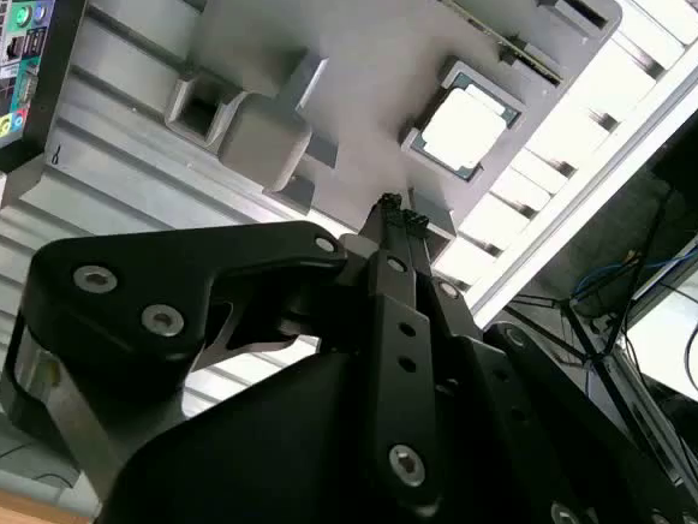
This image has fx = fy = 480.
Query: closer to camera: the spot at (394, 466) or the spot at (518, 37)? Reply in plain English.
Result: The spot at (394, 466) is the nearer one.
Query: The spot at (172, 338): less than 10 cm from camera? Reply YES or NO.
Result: YES
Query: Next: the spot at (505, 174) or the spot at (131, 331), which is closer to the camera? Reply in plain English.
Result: The spot at (131, 331) is closer.
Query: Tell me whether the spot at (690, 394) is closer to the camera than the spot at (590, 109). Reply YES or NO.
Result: NO
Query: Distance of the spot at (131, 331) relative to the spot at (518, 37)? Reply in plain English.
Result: ~29.4 cm
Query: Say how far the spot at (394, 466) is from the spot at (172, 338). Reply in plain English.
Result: About 3.7 cm.
